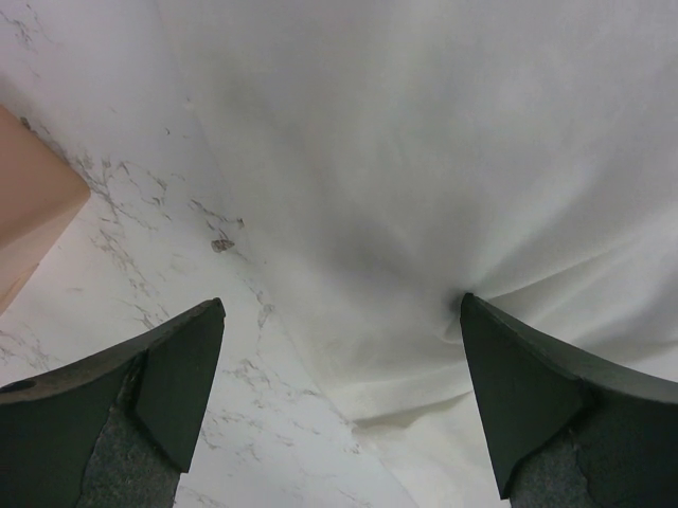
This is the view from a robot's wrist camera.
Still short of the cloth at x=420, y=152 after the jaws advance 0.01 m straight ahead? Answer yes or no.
yes

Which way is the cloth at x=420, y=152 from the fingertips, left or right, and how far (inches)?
right: 1.0

